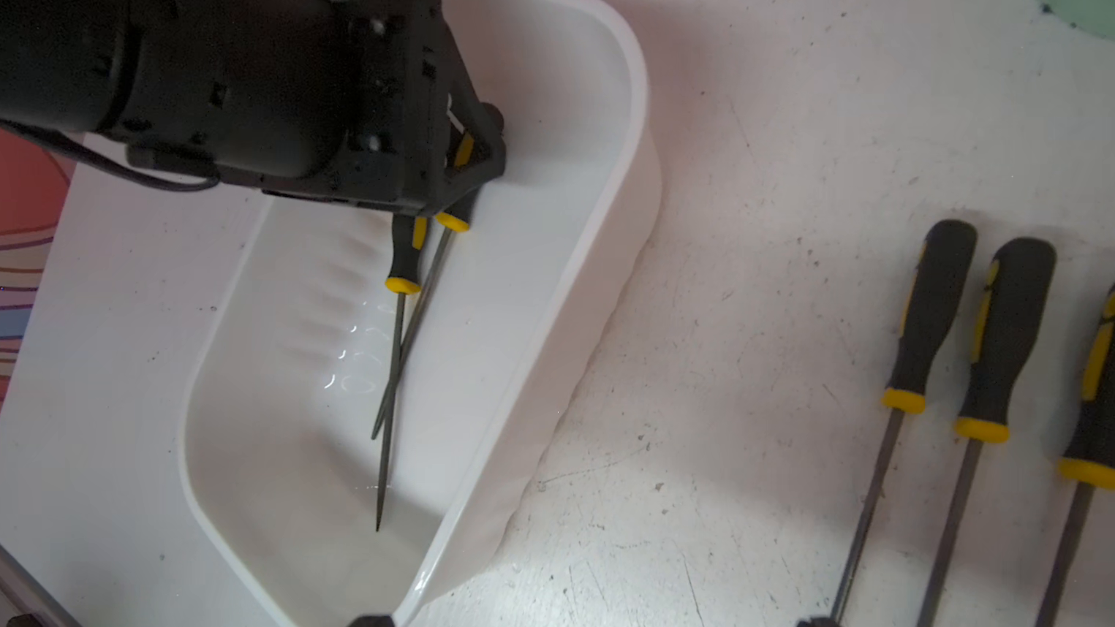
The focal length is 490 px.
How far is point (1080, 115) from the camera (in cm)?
17.4
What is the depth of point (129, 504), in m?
0.341
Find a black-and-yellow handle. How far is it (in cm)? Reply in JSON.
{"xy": [1023, 263], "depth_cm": 15.7}
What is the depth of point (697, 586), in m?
0.196
